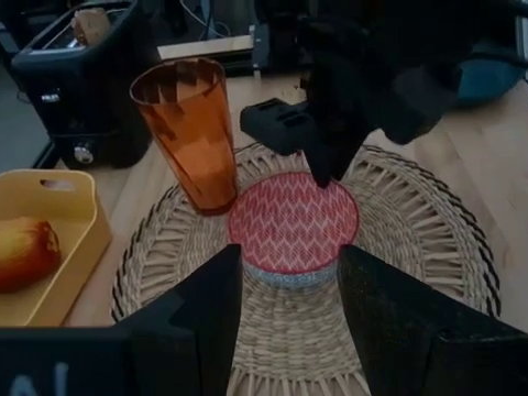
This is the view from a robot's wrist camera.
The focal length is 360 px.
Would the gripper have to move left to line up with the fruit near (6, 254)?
Yes
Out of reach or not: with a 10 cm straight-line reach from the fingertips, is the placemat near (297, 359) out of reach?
Yes
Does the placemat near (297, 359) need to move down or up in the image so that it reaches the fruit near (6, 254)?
Up
